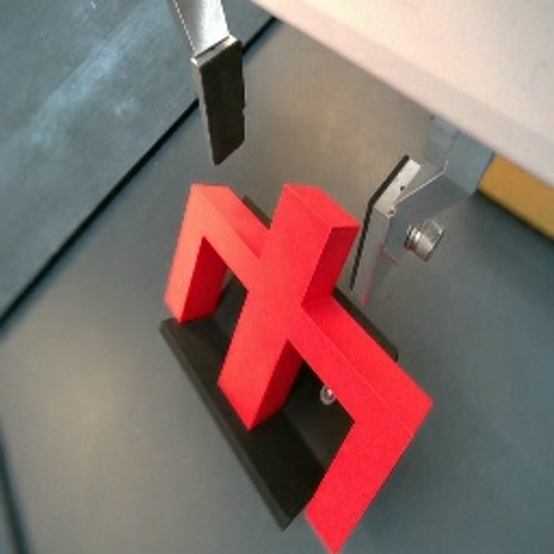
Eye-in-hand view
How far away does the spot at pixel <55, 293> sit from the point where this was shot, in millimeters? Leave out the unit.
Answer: 302
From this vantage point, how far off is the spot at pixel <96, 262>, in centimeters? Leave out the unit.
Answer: 30.3
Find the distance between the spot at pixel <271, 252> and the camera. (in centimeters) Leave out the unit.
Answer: 17.0
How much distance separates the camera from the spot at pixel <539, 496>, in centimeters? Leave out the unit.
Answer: 17.4
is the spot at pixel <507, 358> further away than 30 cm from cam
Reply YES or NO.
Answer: NO
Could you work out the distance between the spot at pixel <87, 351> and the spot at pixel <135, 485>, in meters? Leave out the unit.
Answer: 0.095
